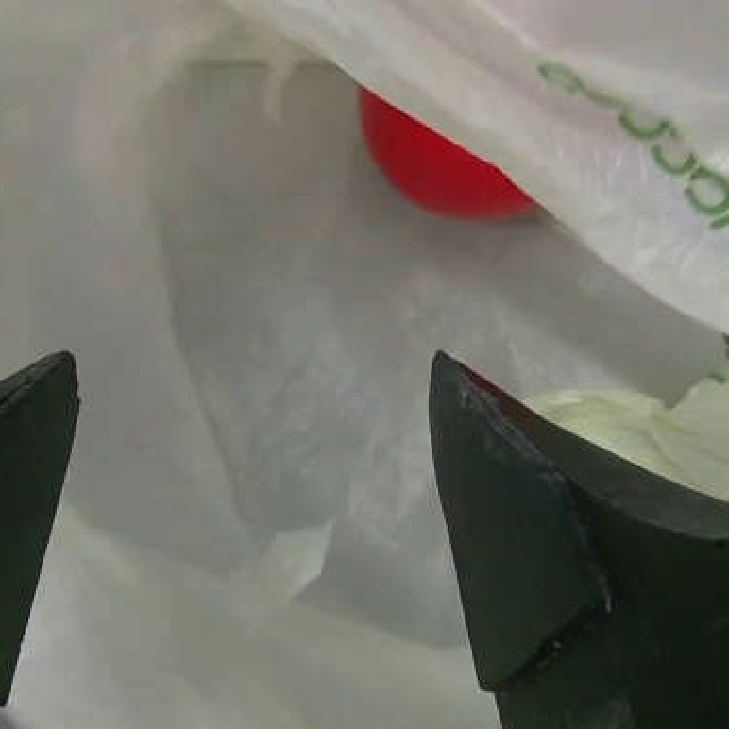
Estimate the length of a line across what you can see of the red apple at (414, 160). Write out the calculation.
Actual size ≈ 5.6 cm
Edge pixels: (361, 128), (507, 216)
Apparent size = sqrt((507 - 361)^2 + (216 - 128)^2) = 170 px
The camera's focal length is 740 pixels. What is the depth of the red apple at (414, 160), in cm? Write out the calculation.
Depth = focal length * actual size / apparent size = 740 * 5.6 / 170 = 24.4 cm
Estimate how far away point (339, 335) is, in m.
0.281
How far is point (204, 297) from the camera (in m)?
0.300
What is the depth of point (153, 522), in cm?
29.5
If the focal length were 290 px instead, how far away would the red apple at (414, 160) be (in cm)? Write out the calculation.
Depth = focal length * actual size / apparent size = 290 * 5.6 / 170 = 9.6 cm
